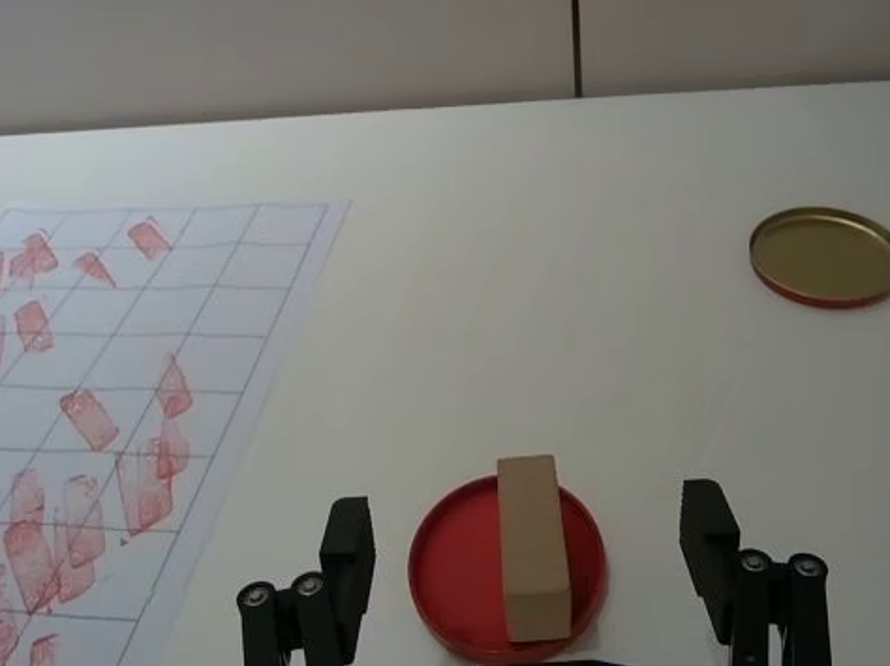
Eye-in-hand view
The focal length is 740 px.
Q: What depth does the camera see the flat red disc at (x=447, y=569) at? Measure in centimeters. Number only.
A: 24.3
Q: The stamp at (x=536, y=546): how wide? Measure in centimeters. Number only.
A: 1.9
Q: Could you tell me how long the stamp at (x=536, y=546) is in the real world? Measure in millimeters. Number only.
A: 54
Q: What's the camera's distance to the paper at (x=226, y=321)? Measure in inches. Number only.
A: 13.6
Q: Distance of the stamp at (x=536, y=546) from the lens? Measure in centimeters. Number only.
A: 21.0
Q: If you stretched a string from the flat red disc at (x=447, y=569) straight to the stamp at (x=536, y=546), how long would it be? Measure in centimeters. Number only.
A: 4.6
